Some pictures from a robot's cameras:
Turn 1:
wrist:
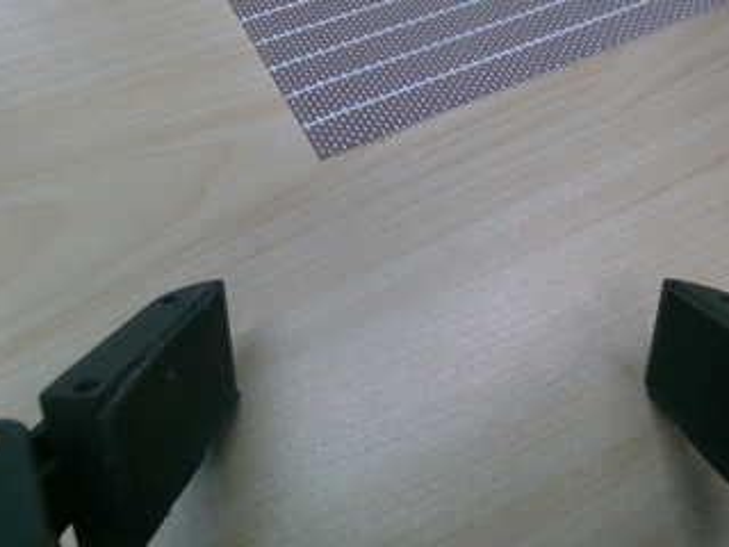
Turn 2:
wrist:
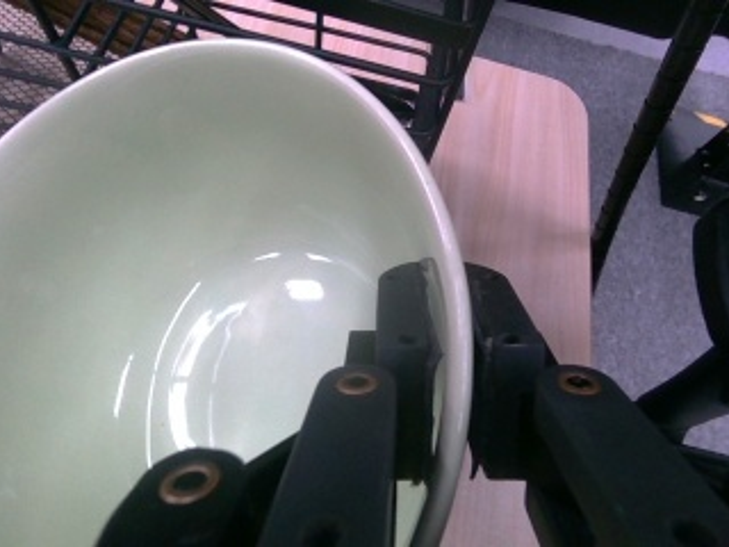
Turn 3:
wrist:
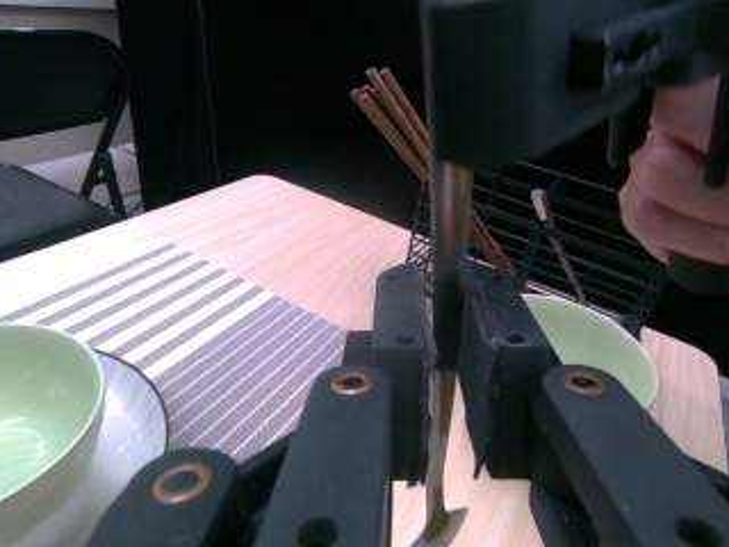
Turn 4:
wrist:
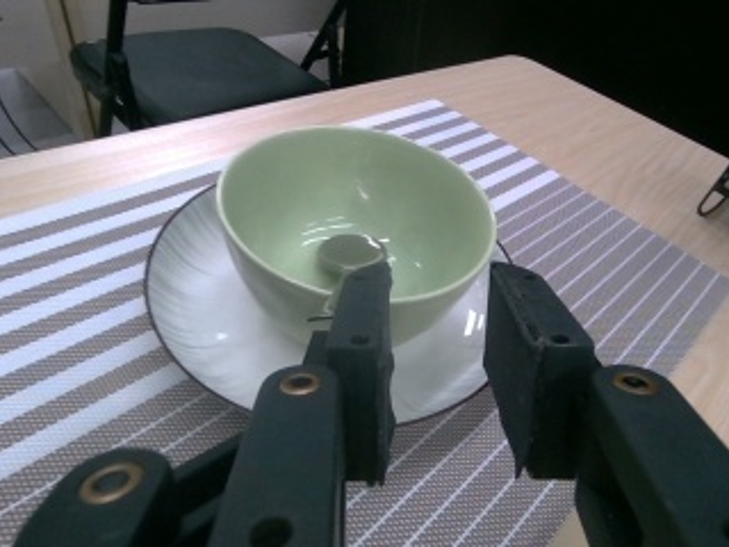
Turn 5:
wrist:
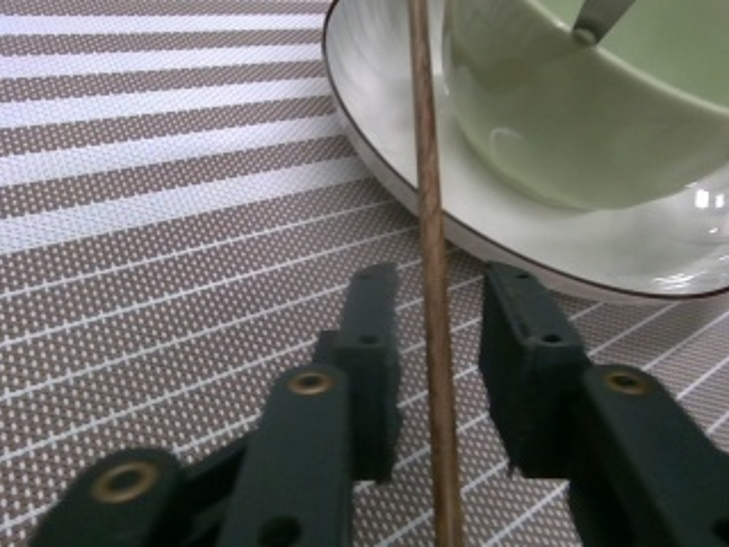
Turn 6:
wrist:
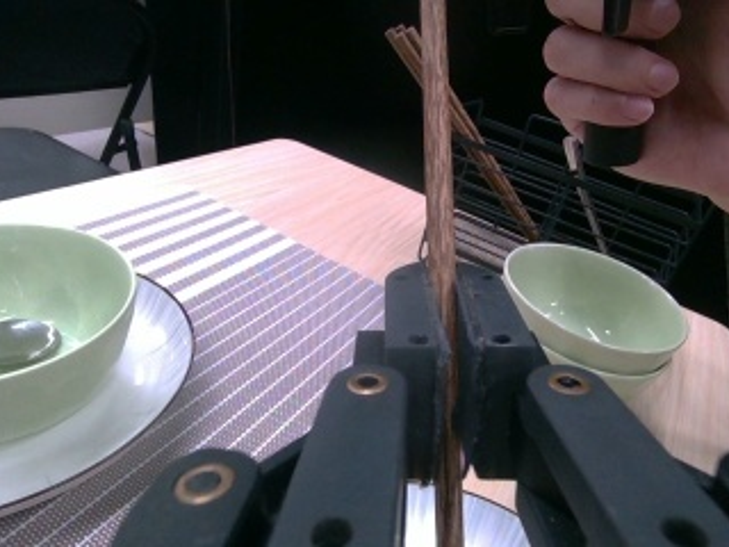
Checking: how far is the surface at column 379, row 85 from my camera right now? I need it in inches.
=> about 50.0in
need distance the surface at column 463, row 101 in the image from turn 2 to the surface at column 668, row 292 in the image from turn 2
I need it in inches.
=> about 36.1in
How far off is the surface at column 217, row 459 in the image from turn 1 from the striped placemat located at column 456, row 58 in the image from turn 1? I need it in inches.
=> about 4.9in
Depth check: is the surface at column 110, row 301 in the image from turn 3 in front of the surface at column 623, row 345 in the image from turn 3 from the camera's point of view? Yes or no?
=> no
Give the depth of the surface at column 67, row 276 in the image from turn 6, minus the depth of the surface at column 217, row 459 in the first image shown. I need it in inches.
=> 7.7in
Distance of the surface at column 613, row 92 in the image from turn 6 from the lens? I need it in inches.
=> about 7.5in
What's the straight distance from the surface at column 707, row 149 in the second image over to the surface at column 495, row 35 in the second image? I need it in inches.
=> about 22.0in
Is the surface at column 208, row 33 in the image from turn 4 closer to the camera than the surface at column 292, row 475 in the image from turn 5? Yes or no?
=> no
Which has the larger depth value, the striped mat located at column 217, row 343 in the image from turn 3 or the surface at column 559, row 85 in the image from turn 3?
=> the striped mat located at column 217, row 343 in the image from turn 3
